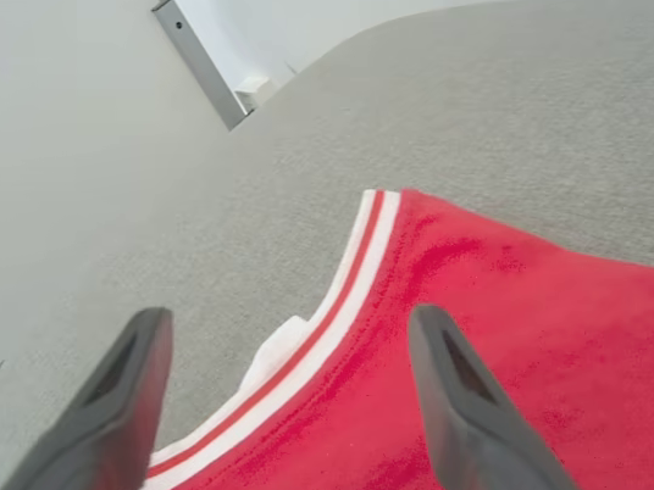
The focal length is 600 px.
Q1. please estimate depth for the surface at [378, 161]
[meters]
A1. 0.331 meters, roughly.

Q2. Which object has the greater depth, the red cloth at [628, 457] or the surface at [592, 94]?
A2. The more distant is the surface at [592, 94].

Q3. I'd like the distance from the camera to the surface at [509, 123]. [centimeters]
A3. About 29.9 centimeters.

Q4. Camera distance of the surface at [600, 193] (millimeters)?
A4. About 235 millimeters from the camera.

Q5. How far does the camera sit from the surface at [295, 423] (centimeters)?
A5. Somewhere near 20.3 centimeters.

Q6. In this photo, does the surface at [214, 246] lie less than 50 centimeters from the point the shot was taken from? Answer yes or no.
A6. yes

